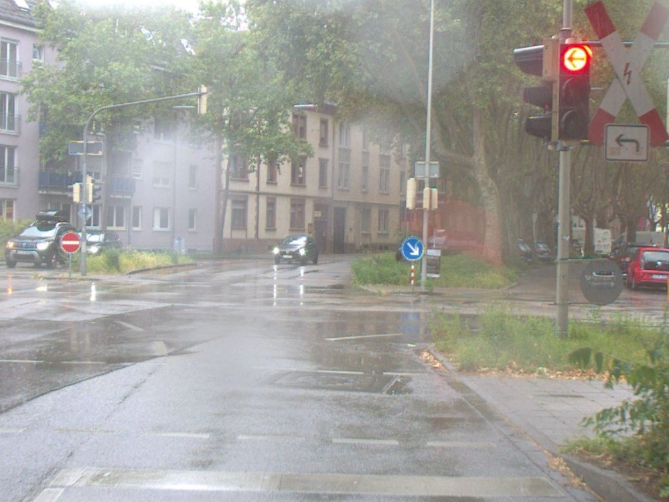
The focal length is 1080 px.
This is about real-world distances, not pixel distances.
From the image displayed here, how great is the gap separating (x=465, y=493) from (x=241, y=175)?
71944 millimetres

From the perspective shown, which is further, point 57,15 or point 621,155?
point 57,15

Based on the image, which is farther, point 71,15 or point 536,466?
point 71,15

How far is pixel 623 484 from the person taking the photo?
6370mm

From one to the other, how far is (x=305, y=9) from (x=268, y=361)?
25663 mm

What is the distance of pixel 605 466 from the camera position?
6838 mm

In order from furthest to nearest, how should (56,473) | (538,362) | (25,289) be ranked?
(25,289), (538,362), (56,473)

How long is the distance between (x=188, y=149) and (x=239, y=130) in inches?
168

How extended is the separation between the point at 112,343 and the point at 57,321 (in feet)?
5.78

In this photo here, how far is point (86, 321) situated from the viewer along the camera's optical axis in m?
32.5

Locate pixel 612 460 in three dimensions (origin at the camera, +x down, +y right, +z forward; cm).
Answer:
(128, 178, 701)

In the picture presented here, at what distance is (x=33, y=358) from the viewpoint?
31930 millimetres

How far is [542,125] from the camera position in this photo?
9.98 m

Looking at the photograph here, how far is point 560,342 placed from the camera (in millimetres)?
12565

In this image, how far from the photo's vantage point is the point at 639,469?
257 inches

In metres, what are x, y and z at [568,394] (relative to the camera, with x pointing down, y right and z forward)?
(1.30, 2.24, 10.45)

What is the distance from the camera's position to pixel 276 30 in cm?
3714

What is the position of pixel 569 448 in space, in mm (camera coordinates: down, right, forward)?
(1328, 1658, 7723)

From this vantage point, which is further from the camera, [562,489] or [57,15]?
[57,15]

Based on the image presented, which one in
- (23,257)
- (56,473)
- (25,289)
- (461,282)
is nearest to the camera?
(56,473)

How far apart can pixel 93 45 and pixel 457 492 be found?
1980 inches

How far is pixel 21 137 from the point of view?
193ft

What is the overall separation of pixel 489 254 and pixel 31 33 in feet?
106
